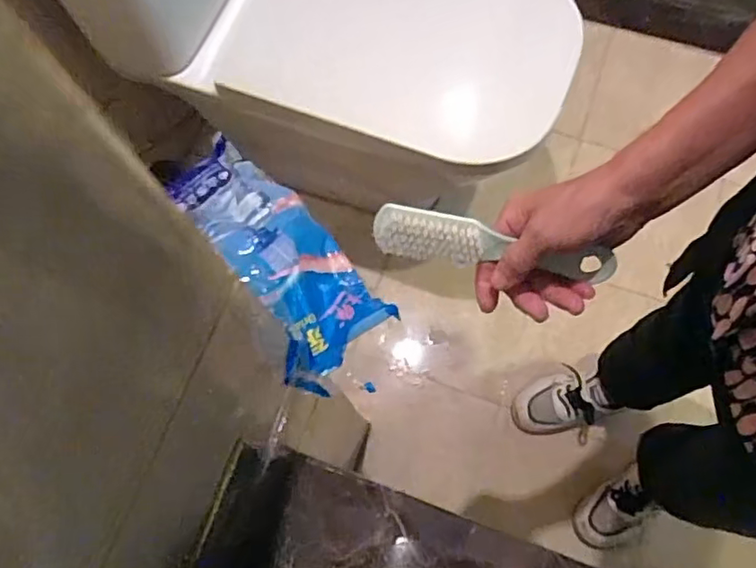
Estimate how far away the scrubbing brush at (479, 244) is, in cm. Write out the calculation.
Opposite edges: (373, 226), (615, 270)
Actual size across the line of sight ≈ 17.3 cm
Size in pixels = √((615 - 373)² + (270 - 226)²) = 246 px
Focal length ≈ 590 px
Distance from the camera = focal length × actual size / size in pixels = 590 × 17.3 / 246 = 41.5 cm
